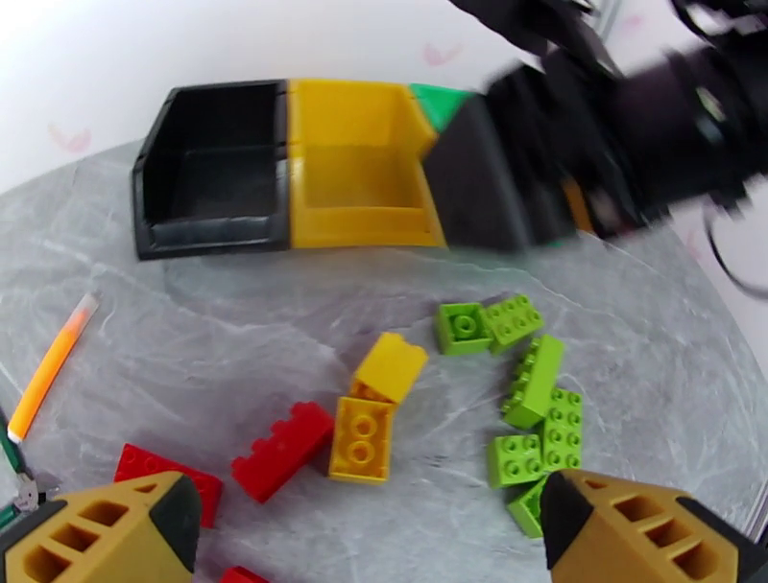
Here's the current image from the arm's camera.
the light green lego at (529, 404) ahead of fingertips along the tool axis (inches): 4.9
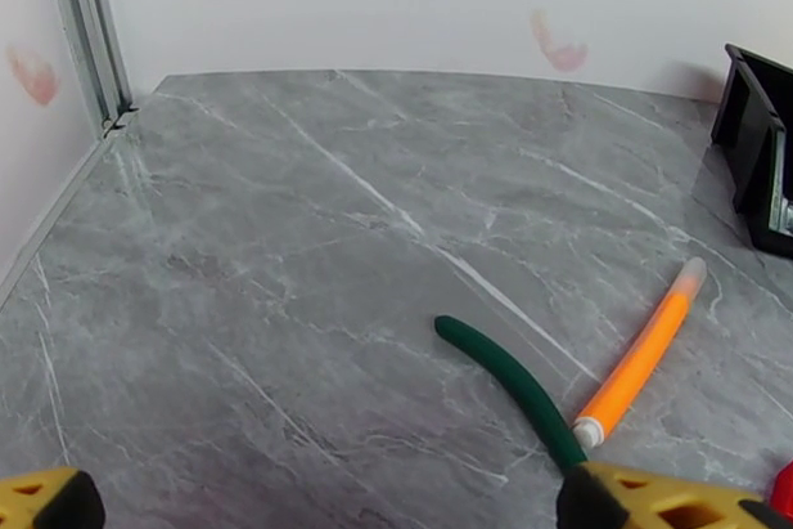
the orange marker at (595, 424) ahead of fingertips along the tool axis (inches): 2.8
